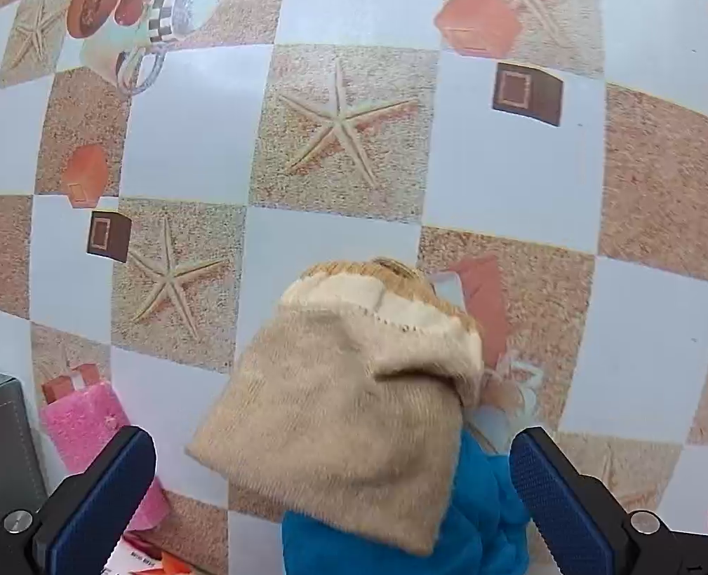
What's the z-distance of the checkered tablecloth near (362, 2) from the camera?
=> About 13.9cm
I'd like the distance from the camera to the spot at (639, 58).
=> About 12.2cm
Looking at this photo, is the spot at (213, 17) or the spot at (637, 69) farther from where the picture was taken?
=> The spot at (213, 17)
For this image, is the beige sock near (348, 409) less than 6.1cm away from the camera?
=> No
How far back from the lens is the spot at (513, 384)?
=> About 14.4cm
